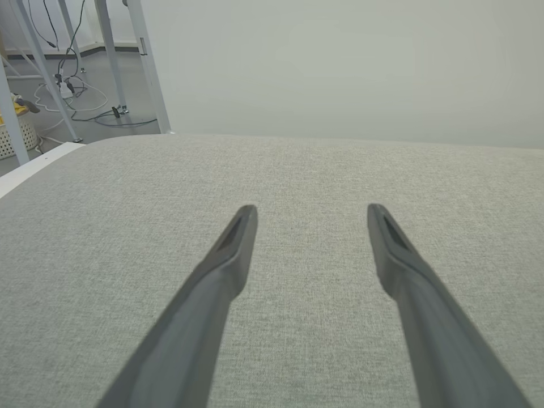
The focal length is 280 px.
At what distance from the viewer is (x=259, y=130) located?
2.235 feet

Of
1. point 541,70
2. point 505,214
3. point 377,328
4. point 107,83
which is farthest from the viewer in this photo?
point 107,83

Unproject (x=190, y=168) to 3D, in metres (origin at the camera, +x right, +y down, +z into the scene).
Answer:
(-0.097, -0.043, 0.343)

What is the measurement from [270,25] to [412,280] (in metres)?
0.596

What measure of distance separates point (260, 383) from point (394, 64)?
601 mm

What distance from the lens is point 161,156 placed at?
0.378 metres

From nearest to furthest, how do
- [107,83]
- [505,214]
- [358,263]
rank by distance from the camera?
[358,263] < [505,214] < [107,83]

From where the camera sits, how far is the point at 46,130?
4.469 ft

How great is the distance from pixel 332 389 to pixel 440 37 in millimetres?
619

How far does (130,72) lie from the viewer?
7.217 feet

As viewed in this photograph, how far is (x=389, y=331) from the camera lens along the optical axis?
17.8cm

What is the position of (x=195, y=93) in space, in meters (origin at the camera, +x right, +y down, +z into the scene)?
(-0.176, -0.257, 0.653)

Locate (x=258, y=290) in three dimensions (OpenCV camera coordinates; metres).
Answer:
(-0.010, 0.063, 0.207)

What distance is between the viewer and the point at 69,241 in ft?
0.844

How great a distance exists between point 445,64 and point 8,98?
3.972 ft

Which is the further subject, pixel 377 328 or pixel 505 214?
pixel 505 214

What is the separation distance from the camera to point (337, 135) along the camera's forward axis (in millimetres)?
653

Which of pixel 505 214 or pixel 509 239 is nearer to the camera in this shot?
pixel 509 239

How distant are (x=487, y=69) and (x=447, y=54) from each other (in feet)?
0.315

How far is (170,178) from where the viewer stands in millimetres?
326

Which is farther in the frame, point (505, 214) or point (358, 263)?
point (505, 214)

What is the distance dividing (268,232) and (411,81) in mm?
513

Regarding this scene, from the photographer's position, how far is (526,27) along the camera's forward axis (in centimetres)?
45.1
